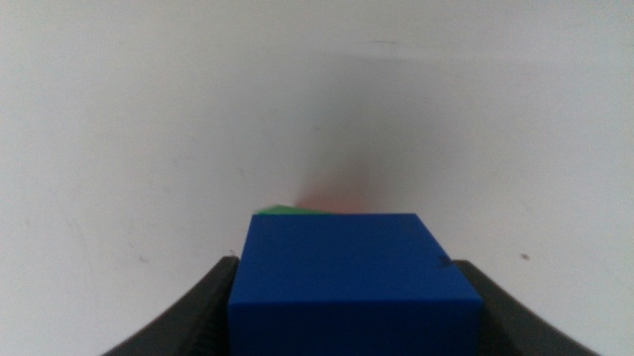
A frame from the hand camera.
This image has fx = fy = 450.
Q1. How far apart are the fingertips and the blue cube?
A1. 1.6 cm.

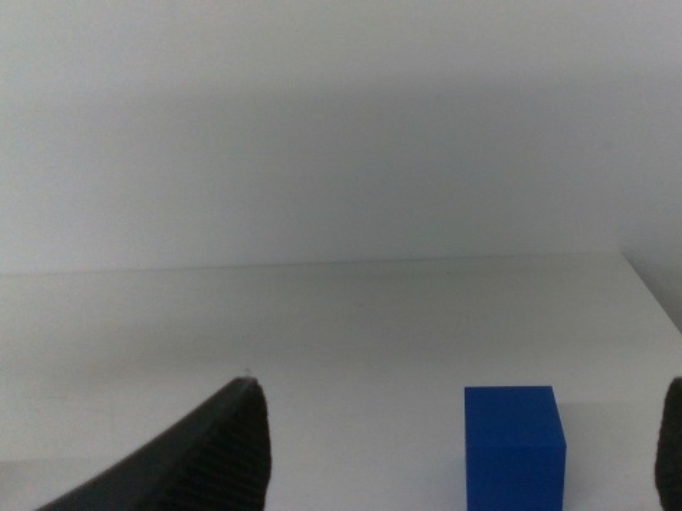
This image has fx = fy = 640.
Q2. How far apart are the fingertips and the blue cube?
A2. 21.7 cm.

